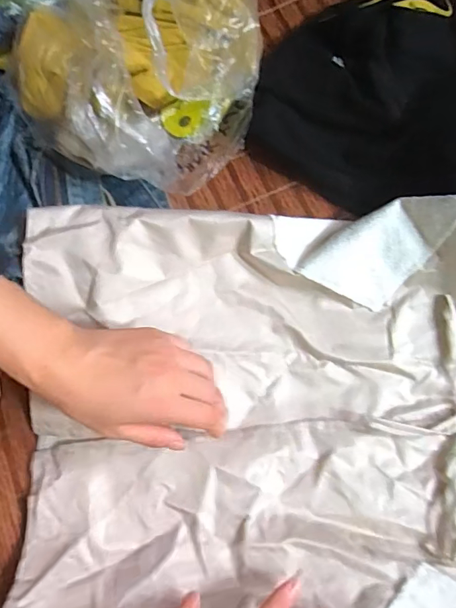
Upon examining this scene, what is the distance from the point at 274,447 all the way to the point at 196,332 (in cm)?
13.4

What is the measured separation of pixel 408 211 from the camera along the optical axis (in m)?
0.459

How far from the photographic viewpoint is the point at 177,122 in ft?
1.655

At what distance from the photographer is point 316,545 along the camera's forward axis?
0.428m

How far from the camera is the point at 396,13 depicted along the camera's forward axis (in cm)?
46.7

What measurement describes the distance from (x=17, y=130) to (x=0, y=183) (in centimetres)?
6.1

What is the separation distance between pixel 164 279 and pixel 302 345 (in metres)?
0.160

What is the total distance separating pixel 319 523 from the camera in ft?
1.461

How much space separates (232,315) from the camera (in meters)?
0.499

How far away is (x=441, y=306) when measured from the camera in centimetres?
48.0

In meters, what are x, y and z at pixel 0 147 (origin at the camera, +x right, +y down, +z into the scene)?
(-0.241, -0.169, 0.503)

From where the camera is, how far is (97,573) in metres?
0.463

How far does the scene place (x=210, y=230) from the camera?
0.485m

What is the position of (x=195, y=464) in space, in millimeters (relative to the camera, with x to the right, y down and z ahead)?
(-28, 147, 471)

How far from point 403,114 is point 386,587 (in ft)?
1.451

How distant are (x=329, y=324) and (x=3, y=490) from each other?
14.27 inches

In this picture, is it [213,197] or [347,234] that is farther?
[213,197]

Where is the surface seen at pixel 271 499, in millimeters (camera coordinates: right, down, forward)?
(42, 174, 454)

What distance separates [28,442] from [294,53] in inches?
20.38
